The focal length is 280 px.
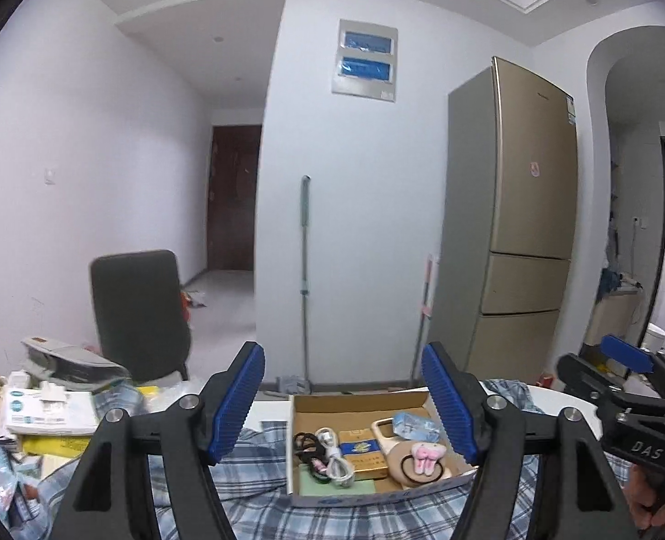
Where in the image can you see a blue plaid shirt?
[326,530]

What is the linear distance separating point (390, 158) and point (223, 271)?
3315 millimetres

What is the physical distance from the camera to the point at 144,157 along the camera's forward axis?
194.0 cm

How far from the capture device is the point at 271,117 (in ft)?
3.932

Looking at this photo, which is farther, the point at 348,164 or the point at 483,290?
the point at 348,164

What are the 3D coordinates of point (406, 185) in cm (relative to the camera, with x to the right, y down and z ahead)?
(36.5, -42.6, 132.7)

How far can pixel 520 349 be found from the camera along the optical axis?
103.6cm

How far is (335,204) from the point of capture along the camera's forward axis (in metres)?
1.323

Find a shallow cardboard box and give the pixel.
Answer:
(358, 403)

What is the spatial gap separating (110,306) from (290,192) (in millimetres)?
931

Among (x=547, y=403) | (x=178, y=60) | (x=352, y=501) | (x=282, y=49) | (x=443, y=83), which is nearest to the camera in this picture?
(x=352, y=501)

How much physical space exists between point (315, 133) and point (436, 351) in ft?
4.375

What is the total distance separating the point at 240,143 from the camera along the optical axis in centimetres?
353.6

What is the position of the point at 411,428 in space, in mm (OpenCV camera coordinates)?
(112, 229, 347)

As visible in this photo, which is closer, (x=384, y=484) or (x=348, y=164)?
(x=384, y=484)

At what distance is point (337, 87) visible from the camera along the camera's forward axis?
1.186 metres

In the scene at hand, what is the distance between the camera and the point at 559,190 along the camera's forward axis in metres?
0.868

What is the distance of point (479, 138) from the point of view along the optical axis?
0.964 metres

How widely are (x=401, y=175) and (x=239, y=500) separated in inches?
54.61
